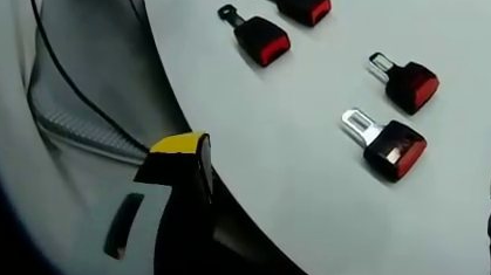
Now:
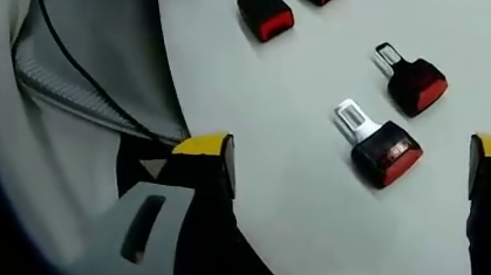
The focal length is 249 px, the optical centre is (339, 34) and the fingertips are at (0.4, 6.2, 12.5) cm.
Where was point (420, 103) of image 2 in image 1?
[417, 101]
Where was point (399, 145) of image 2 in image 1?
[406, 140]
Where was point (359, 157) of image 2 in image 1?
[372, 156]
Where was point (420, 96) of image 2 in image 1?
[416, 95]
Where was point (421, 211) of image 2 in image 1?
[435, 197]
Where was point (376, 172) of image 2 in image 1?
[390, 167]
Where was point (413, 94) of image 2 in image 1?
[409, 94]
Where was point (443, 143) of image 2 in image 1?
[444, 133]
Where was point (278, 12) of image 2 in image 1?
[275, 37]
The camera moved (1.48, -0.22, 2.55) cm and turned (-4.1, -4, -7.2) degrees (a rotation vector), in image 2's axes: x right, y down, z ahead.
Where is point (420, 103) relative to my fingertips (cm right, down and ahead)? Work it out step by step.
Same point in image 1: (417, 101)
Lens distortion: small
With the camera's turn undone = (417, 101) rotated by (4.1, 4, 7.2) degrees = (427, 94)
Parallax in y = 94 − 103 = -9 px, too small to triangulate
Estimated depth ≈ 24.0 cm
Right of the camera ≈ 8.3 cm
Down from the camera ≈ 7.1 cm
Offset = (right, down, depth) − fingertips = (8.3, 7.1, 24.0) − (0.4, 6.2, 12.5) = (7.9, 0.9, 11.5) cm
Between the fingers? no
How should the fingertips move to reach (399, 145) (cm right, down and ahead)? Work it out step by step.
Same point in image 1: (406, 140)
Lens distortion: large, but it mostly cancels out here
With the camera's turn undone = (406, 140) rotated by (4.1, 4, 7.2) degrees = (410, 130)
Parallax in y = 130 − 145 = -15 px
Pixels from centre = 130 − 34 = 96 px
Depth = (focal length × move down − pixels from centre × move ahead) ÷ parallax = (249 × (-0.22) − 96 × 2.55) ÷ (-15) = (-54.78 − 244.8) ÷ (-15) = -299.58 ÷ (-15) = 20.0 cm
Right of the camera ≈ 5.2 cm
Down from the camera ≈ 9.8 cm
Offset = (right, down, depth) − fingertips = (5.2, 9.8, 20.0) − (0.4, 6.2, 12.5) = (4.8, 3.6, 7.5) cm
Between the fingers? no
